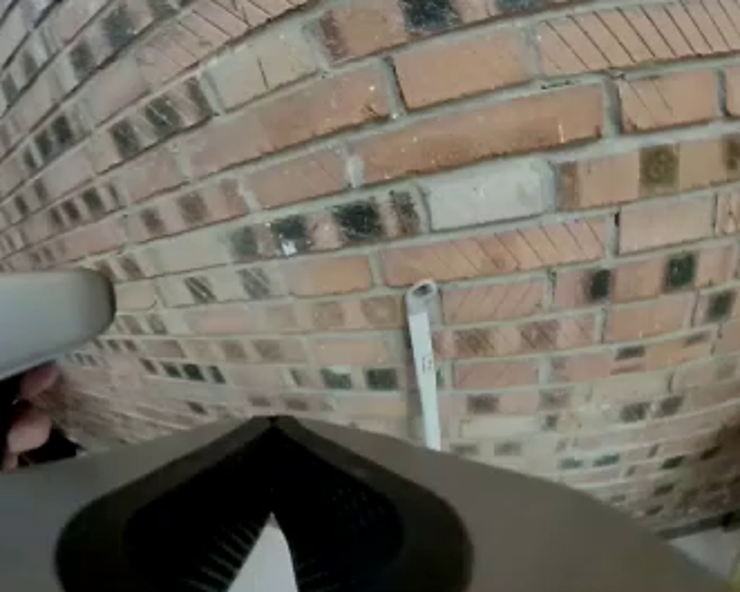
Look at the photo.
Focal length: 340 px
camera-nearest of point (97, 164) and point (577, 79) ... point (577, 79)
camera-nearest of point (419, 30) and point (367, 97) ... point (419, 30)
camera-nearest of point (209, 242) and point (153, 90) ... point (153, 90)
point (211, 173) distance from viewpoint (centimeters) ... 34
